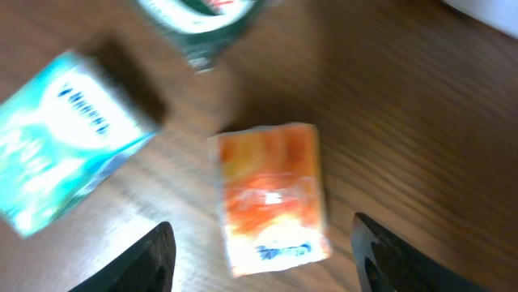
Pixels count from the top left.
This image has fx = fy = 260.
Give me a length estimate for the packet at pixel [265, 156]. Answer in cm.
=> approximately 7.3 cm
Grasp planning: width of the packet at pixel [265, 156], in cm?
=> approximately 4.9 cm
